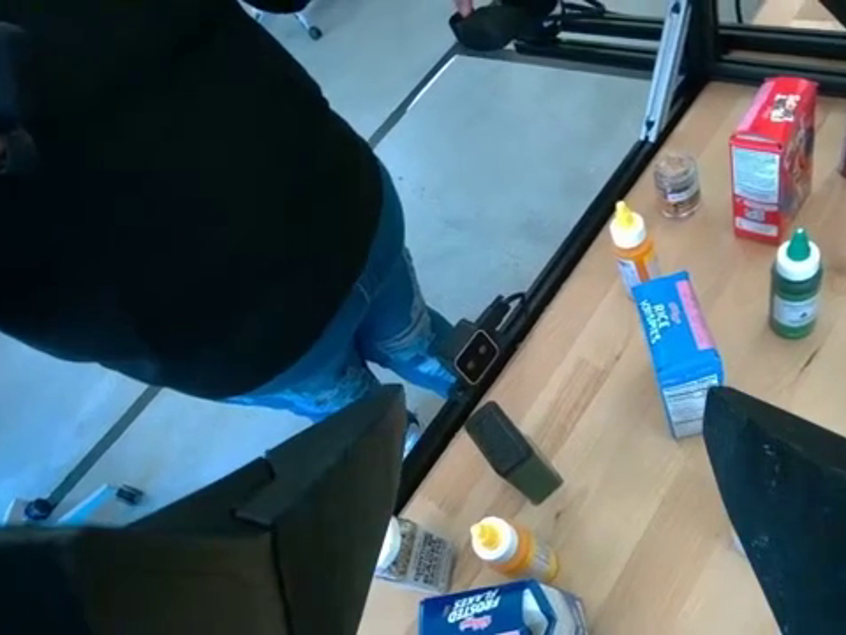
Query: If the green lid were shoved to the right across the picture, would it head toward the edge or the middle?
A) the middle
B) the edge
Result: B
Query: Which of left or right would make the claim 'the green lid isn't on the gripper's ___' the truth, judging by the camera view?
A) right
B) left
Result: B
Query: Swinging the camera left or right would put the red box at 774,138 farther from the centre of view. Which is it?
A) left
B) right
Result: A
